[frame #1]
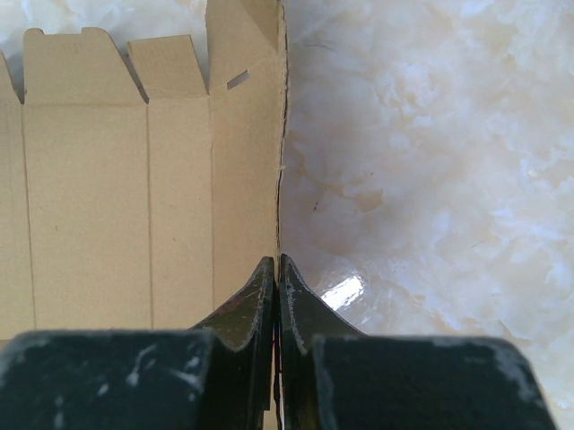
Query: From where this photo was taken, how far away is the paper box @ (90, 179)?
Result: 23.9cm
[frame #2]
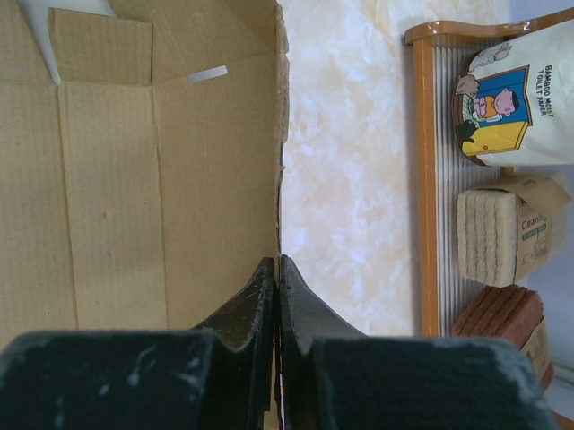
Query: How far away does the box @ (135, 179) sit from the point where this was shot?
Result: 20.9cm
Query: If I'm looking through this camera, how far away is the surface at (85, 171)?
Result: 19.5cm
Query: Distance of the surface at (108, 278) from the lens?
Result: 20.5cm
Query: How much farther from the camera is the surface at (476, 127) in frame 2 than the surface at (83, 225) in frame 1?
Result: 9.8cm
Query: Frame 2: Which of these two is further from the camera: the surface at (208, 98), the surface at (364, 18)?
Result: The surface at (364, 18)
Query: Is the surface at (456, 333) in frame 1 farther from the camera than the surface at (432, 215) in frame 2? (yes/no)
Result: No
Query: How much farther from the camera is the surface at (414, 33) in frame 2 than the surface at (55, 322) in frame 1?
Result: 6.5cm
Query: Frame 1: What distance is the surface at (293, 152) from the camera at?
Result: 24.6cm
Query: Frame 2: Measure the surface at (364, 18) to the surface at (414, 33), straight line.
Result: 5.1cm
